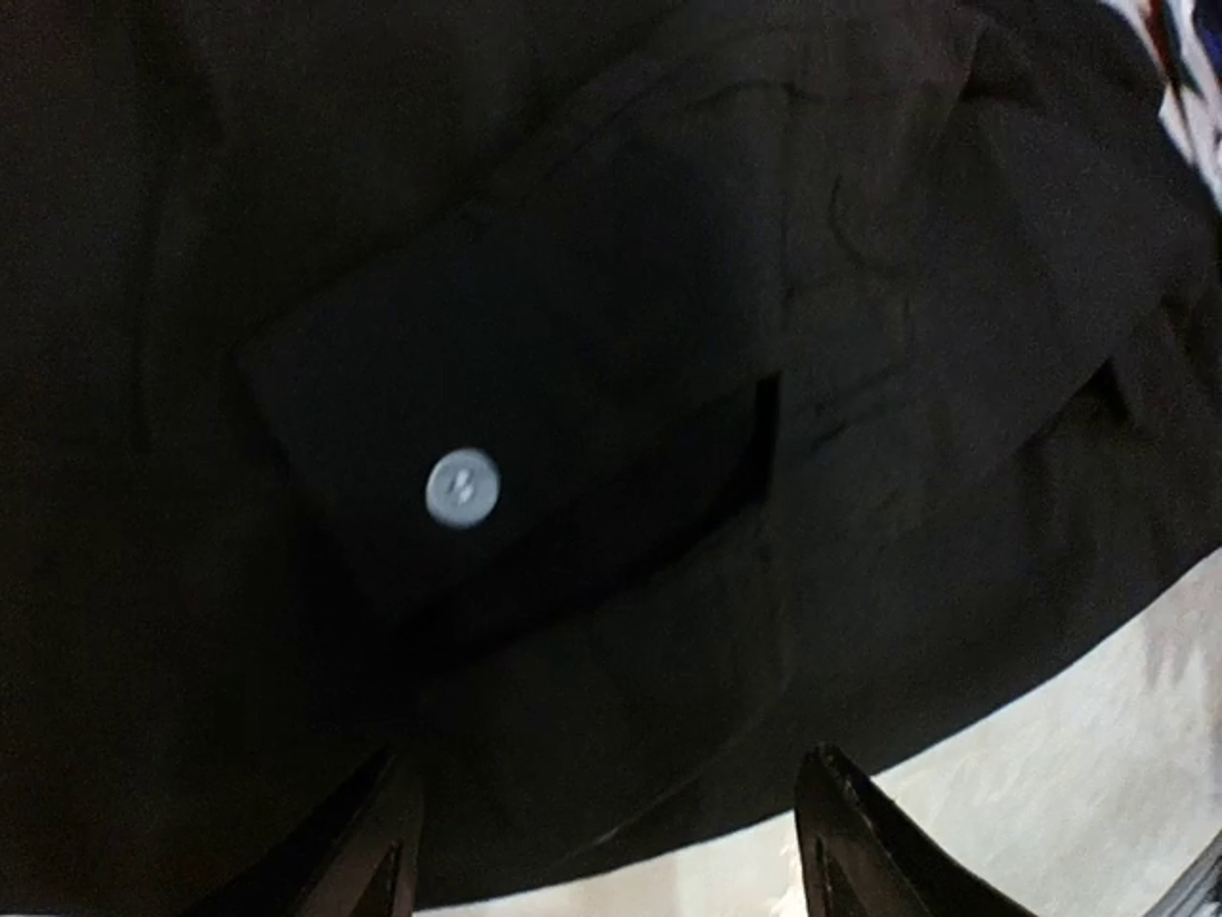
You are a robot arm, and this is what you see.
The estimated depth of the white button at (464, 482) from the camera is 11.6 cm.
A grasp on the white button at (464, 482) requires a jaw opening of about 1.3 cm.
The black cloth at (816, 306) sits 14.7 cm from the camera.
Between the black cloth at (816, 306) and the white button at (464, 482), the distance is 9.1 cm.
